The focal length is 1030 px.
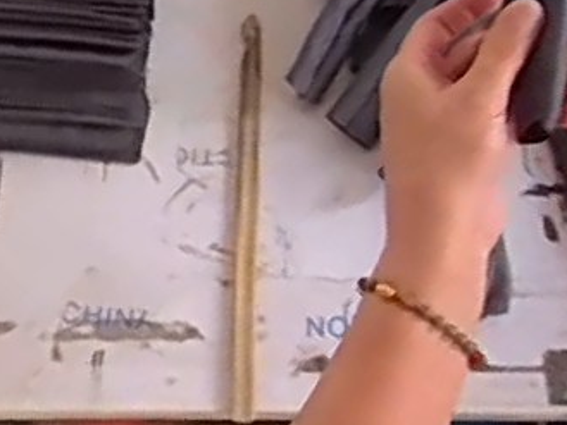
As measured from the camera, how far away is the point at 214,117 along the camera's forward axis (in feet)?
2.230

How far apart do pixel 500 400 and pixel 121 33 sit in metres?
0.323

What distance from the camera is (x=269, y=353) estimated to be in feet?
2.007

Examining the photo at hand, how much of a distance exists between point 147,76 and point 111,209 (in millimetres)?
97

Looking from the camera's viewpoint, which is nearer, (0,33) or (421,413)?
(421,413)

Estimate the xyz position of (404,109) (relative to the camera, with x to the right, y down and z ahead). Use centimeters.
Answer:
(5.5, -4.7, 46.6)

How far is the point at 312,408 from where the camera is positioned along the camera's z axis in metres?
0.450

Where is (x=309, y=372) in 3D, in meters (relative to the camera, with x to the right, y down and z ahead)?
(0.015, 0.092, 0.608)

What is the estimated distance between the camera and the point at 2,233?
0.634 metres

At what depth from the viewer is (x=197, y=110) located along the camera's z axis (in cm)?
68.2

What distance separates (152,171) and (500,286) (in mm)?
228

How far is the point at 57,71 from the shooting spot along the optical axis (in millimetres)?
652

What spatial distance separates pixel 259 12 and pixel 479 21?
0.792ft

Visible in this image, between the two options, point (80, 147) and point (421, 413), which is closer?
point (421, 413)

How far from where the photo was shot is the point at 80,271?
62.8 centimetres

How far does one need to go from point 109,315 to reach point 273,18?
23.6 centimetres

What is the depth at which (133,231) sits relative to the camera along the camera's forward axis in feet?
2.095

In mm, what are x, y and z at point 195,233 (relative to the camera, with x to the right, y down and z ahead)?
(-54, 12, 641)

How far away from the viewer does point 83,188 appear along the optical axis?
648mm

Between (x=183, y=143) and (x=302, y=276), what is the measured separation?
0.119m
